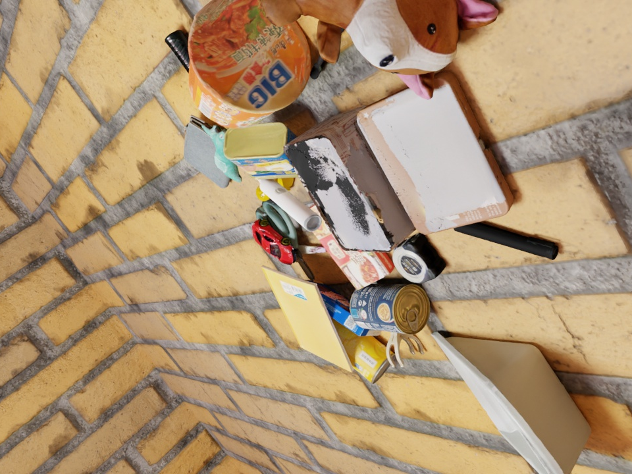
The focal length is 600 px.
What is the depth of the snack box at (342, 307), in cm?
106.0
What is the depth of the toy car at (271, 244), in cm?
106.9
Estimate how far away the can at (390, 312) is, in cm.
94.7
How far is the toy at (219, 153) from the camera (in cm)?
97.7
